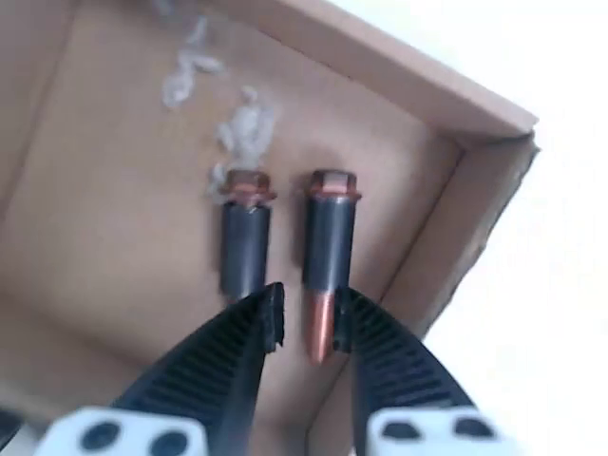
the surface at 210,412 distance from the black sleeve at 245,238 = 3 inches
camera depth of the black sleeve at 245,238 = 6 inches
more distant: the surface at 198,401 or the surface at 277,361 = the surface at 277,361
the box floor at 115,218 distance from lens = 6 inches
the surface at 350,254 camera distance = 6 inches
